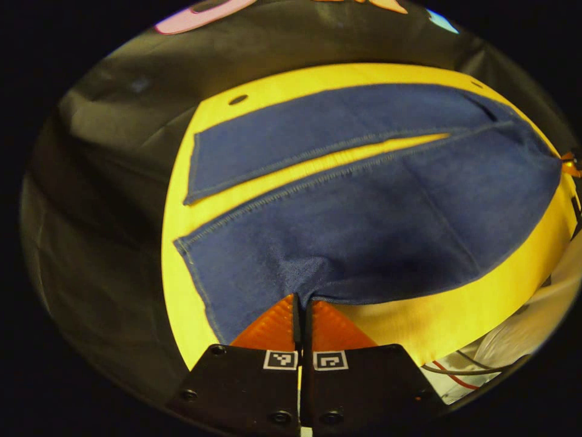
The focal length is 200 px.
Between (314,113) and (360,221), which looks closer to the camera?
(360,221)

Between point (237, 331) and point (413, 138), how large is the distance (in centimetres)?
33.3

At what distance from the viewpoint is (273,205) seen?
205mm

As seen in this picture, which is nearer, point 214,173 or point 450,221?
point 450,221

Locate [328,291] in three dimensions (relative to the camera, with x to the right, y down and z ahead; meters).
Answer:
(0.030, 0.068, 0.148)

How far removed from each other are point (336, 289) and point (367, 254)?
44 millimetres

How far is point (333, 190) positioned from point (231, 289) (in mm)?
155

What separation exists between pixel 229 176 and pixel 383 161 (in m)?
0.197

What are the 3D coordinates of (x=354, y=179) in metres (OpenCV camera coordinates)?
(0.067, -0.048, 0.194)

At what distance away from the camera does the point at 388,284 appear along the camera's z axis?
0.140 meters

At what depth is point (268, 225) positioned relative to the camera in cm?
19.8

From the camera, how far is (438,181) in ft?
0.547

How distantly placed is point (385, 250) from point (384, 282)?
3.3 centimetres

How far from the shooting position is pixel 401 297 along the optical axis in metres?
0.131

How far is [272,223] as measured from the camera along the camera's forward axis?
7.80 inches

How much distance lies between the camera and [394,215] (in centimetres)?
16.6

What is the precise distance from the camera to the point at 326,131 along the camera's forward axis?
0.245 m

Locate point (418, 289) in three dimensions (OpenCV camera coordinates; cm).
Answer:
(10.8, 6.9, 12.9)

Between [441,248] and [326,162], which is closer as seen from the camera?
[441,248]

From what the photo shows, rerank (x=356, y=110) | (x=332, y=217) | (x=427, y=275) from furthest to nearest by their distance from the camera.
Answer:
(x=356, y=110) > (x=332, y=217) > (x=427, y=275)

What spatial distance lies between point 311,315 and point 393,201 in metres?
0.142

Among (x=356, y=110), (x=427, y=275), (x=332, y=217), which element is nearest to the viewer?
(x=427, y=275)

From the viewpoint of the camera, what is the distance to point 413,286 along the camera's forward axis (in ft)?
0.433
